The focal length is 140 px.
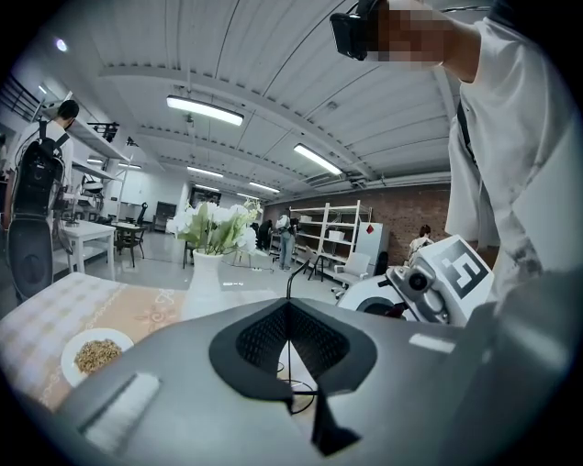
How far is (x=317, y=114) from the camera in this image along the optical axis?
5.818 feet

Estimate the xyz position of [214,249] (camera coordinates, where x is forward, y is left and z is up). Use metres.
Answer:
(0.241, 0.146, -0.033)

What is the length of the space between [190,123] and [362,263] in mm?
3826

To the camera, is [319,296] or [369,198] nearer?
[319,296]

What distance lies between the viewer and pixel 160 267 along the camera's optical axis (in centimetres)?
194.0

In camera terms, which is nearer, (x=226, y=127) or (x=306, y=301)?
(x=306, y=301)

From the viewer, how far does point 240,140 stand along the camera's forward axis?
2.764m

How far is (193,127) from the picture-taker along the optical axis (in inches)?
71.86

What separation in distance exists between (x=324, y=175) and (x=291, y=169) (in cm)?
102.6

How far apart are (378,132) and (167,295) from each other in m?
3.070

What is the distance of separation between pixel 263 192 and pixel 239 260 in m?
2.804

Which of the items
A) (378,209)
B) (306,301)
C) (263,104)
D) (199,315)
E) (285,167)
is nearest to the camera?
(306,301)

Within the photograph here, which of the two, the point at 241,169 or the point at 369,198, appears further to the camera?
the point at 241,169

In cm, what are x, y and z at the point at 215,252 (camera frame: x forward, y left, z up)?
(24.2, 14.5, -3.8)

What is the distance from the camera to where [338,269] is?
2.937m

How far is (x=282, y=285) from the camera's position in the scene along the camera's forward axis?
2.759 meters

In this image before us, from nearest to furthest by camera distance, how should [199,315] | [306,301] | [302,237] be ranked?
[306,301], [199,315], [302,237]

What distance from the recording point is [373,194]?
10.850 feet

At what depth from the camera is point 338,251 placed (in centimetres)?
372.2

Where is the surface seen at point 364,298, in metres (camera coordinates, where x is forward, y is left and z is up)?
(0.118, -0.071, -0.063)

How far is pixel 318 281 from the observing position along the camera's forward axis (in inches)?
131.51

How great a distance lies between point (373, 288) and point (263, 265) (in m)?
3.939

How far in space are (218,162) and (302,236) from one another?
3.774 m
